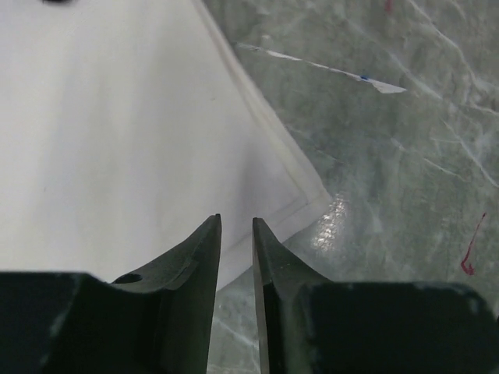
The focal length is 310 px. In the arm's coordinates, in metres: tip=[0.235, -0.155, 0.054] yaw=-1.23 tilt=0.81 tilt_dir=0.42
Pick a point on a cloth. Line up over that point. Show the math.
Cloth: at (139, 132)
Spot straight below the gripper: (246, 210)
Error right in the picture: about -0.068 m
Error up in the picture: about 0.050 m
Picture right, in the arm's axes = (cos(yaw), sin(yaw)) = (cos(-1.23), sin(-1.23)) = (0.334, -0.942)
Picture up, in the arm's axes = (-sin(yaw), cos(yaw)) = (0.942, 0.334)
Move = error right * picture right + error up * picture up = -0.068 * (0.334, -0.942) + 0.050 * (0.942, 0.334) = (0.024, 0.081) m
Target = tip + move = (0.235, -0.155) + (0.024, 0.081) = (0.259, -0.074) m
Distance to move = sqrt(0.024^2 + 0.081^2) = 0.084 m
Already lined up (within 0.02 m)? 0.084 >= 0.02, so no
